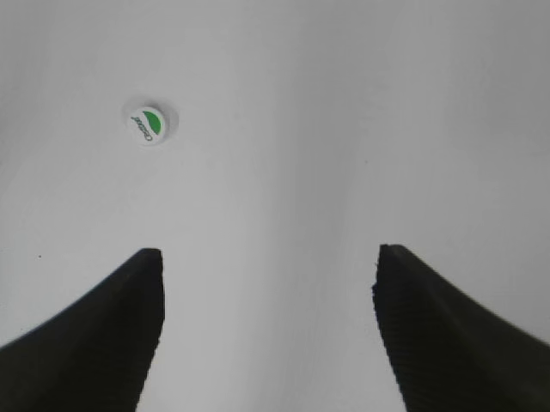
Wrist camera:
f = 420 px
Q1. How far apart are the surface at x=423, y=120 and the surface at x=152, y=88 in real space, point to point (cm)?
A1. roughly 22.0 cm

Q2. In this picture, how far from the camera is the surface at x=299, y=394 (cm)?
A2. roughly 37.4 cm

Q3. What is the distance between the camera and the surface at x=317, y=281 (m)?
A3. roughly 0.362 m

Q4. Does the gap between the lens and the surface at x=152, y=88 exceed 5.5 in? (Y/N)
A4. Y

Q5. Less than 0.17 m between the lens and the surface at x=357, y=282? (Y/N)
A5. N

